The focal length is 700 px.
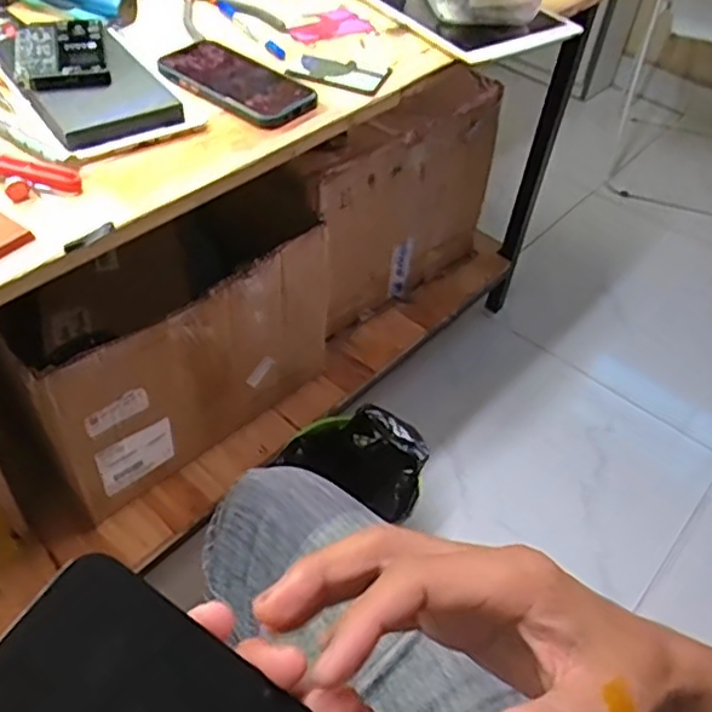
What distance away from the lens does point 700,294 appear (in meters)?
1.381

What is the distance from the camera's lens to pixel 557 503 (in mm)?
1204

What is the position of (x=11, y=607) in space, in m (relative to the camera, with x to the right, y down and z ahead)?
(-0.423, 0.309, 0.860)

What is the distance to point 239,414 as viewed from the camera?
1.017 meters

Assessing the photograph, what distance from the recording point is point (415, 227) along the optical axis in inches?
44.82

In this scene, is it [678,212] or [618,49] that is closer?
[678,212]

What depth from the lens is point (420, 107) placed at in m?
1.027

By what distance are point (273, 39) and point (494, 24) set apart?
0.727 feet

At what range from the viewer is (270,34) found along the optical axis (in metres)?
0.684

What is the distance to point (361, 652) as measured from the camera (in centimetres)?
22.9

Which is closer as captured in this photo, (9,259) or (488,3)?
(9,259)

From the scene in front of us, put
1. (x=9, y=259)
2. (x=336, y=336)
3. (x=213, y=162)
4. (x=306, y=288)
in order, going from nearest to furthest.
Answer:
(x=9, y=259), (x=213, y=162), (x=306, y=288), (x=336, y=336)

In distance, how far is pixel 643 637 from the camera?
27.3cm

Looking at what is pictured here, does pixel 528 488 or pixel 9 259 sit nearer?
pixel 9 259

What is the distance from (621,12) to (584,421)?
0.959 meters

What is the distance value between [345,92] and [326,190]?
31.3 cm

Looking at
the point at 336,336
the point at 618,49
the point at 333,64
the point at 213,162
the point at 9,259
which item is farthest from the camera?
the point at 618,49

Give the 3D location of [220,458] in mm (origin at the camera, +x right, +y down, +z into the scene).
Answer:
(-195, 148, 1012)

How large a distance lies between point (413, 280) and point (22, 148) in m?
0.783

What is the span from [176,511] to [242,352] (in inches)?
9.33

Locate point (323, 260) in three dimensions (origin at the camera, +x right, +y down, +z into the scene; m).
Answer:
(-0.044, -0.131, 0.967)

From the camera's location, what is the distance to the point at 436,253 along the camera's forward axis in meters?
1.215

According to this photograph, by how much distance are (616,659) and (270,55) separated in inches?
23.35
